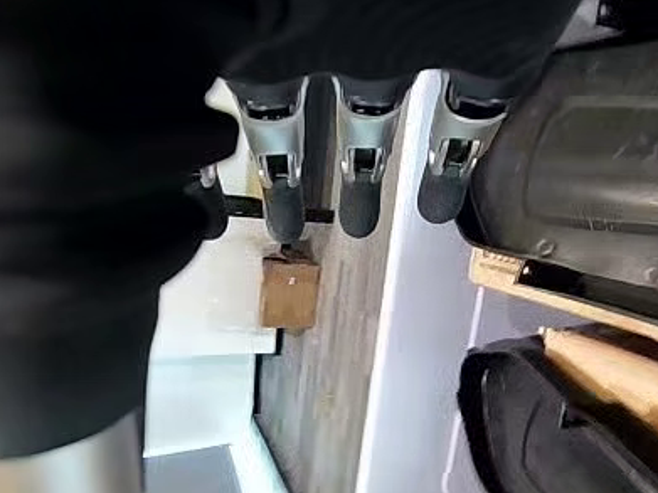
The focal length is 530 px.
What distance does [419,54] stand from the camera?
0.086 meters

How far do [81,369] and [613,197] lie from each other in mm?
298

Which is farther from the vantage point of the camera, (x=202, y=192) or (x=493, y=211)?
(x=493, y=211)

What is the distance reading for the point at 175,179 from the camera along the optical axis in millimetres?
71

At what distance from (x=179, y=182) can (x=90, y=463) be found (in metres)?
0.047

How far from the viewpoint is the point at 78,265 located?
0.064 metres

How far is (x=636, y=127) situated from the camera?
0.291m

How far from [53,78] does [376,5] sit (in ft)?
0.139

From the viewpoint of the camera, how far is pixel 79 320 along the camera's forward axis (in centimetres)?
6.8

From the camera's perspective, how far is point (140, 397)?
0.085m

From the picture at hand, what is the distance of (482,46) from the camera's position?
0.086m

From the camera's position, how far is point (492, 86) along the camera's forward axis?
4.24 inches

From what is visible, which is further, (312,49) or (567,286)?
(567,286)

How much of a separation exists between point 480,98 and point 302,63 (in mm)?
50

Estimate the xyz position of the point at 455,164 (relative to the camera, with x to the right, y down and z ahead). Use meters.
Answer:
(0.036, -0.023, 0.153)

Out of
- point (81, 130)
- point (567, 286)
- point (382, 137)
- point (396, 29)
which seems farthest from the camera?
point (567, 286)

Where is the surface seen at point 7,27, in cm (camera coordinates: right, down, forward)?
(-3.1, -2.1, 5.5)

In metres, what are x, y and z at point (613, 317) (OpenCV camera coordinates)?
(0.154, 0.039, 0.285)

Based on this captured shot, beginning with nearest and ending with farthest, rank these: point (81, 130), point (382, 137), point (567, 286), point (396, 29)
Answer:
point (81, 130) → point (396, 29) → point (382, 137) → point (567, 286)

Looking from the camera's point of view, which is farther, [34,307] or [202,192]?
[202,192]

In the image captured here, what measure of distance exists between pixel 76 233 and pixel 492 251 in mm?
333

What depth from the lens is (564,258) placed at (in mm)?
319

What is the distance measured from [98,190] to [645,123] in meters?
0.299
